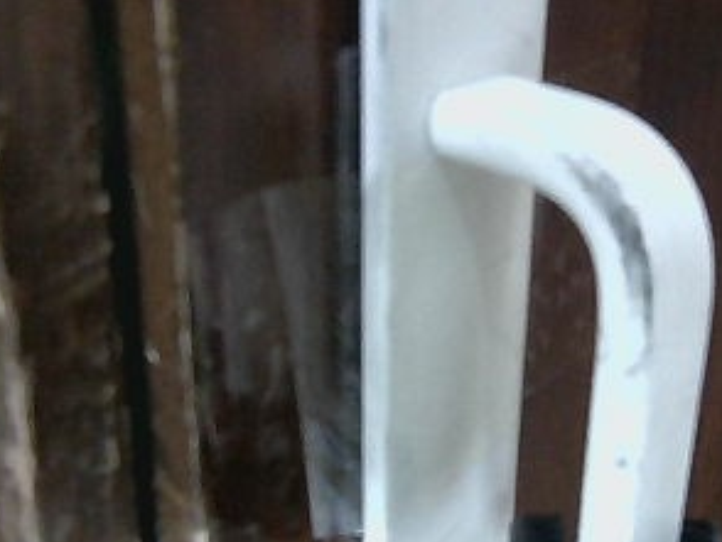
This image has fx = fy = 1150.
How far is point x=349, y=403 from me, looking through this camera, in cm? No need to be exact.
13
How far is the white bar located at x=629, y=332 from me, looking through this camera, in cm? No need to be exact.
11
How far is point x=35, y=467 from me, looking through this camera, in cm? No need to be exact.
12
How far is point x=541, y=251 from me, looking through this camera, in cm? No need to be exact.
14
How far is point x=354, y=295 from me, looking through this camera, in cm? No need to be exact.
13
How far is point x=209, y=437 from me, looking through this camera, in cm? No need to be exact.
12
